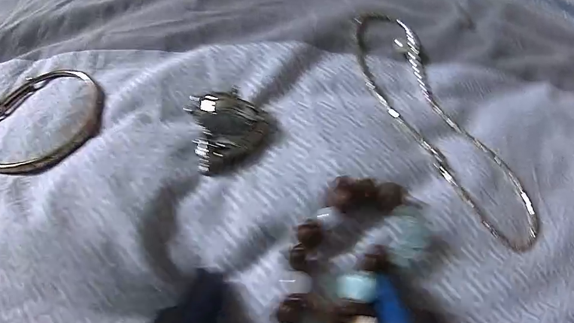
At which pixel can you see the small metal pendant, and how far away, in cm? (229, 129), 15 cm
